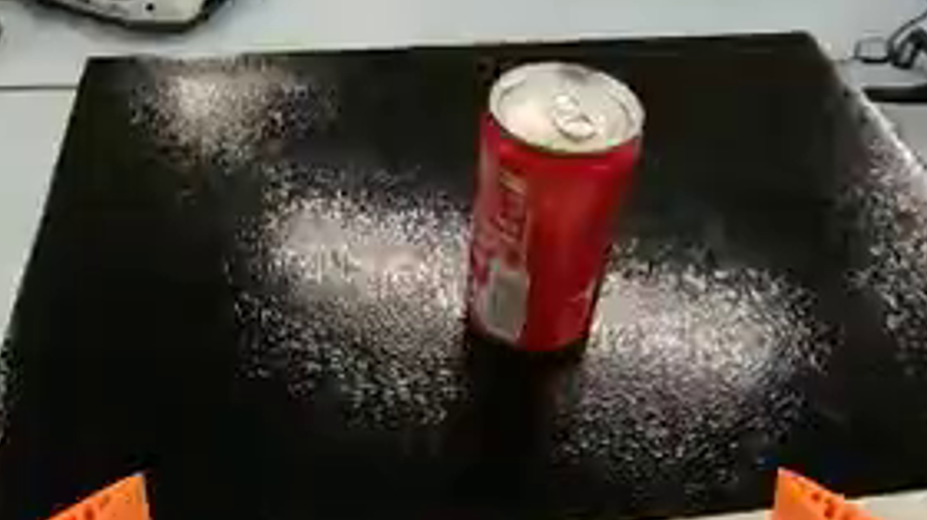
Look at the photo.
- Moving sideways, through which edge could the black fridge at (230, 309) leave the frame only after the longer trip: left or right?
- right
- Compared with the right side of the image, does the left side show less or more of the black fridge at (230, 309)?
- more
